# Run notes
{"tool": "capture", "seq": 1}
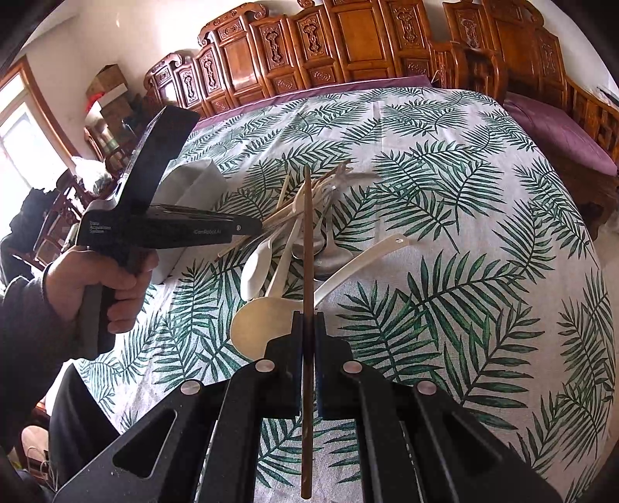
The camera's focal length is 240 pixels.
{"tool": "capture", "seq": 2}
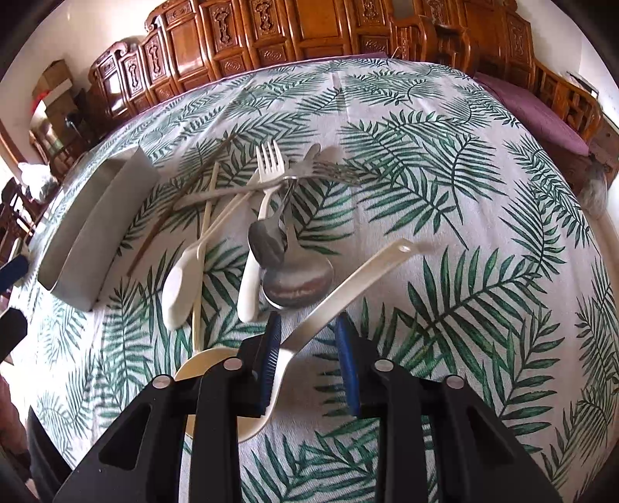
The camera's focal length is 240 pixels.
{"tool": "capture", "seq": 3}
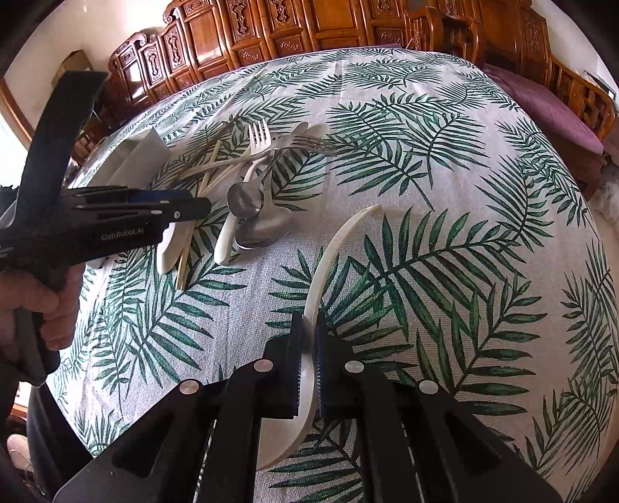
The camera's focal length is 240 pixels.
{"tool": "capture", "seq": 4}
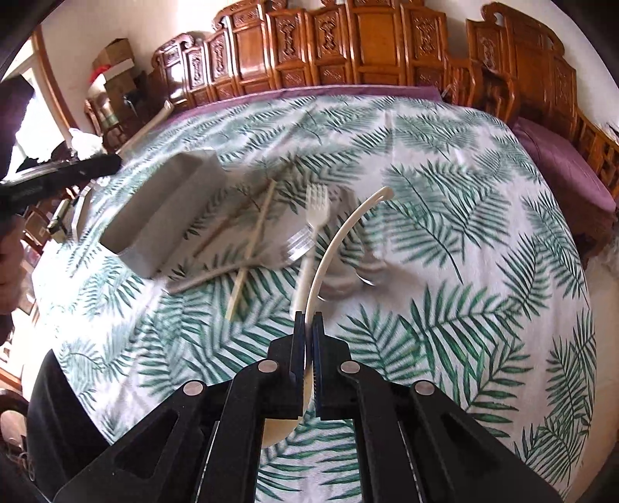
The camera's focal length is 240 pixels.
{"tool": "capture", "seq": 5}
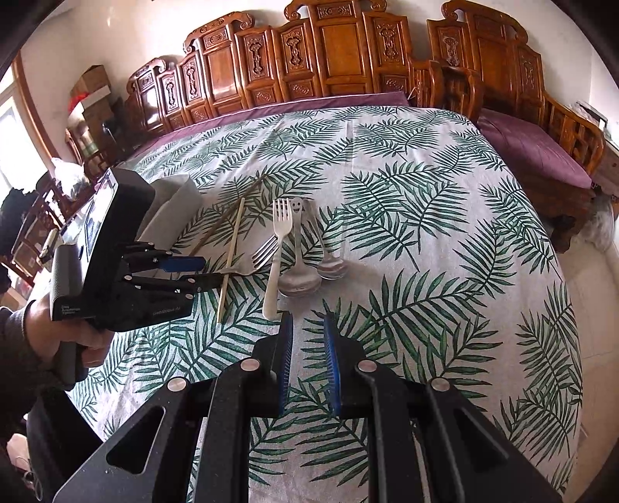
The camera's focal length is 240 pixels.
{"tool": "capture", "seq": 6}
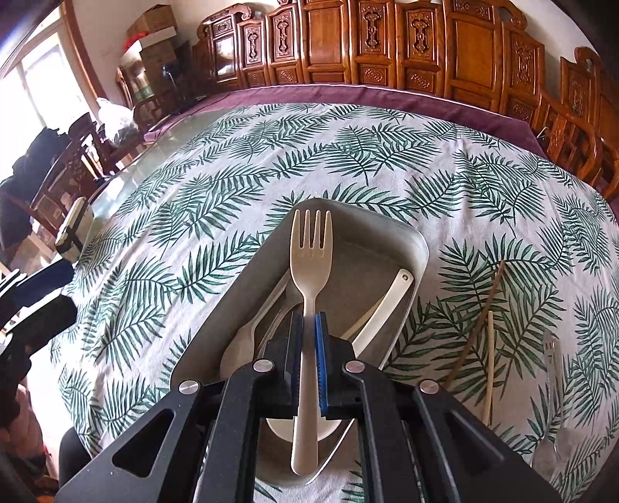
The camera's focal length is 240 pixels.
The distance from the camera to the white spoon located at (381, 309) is 6.9in.
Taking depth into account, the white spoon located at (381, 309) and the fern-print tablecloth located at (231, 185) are 11.1in apart.
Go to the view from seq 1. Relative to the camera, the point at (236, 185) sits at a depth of 14.0in.
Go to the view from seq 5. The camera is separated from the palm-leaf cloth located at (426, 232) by 9.6in.
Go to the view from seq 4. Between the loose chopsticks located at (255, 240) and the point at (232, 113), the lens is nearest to the loose chopsticks located at (255, 240).
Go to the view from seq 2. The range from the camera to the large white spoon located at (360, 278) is 4.7in.
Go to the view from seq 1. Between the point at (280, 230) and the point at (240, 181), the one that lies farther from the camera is the point at (240, 181).
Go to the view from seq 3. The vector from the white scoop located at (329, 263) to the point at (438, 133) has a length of 7.0in.
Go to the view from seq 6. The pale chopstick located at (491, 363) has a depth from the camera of 5.7in.
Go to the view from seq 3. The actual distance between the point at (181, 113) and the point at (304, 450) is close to 22.8in.
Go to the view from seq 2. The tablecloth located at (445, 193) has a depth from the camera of 6.5in.
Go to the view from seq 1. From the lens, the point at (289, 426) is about 5.7in away.
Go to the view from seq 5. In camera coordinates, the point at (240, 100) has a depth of 44.2in.
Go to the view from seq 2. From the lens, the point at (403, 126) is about 8.6in away.
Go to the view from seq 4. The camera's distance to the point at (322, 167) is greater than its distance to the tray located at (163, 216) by 2.7in.
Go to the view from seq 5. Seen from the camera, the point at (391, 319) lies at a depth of 7.7in.
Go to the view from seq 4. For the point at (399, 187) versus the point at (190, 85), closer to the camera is the point at (399, 187).
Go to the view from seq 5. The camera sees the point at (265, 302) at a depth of 8.6in.
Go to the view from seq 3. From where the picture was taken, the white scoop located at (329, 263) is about 5.5in away.
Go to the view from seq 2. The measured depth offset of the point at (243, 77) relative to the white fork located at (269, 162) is 9.2in.
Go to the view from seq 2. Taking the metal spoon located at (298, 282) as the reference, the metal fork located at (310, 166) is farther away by 2.4in.
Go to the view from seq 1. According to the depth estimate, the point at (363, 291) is 7.6in from the camera.
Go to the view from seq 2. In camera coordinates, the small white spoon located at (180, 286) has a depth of 5.6in.
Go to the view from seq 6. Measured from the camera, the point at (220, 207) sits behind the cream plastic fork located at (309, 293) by 7.0in.
